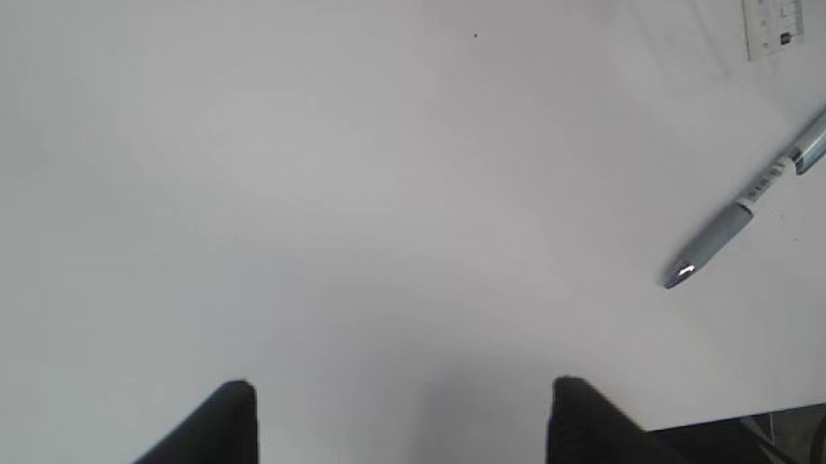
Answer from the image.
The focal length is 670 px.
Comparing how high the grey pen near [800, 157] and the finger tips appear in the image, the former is higher.
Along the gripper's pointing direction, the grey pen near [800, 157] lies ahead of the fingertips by 9.5 inches.
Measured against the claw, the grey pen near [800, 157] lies right.
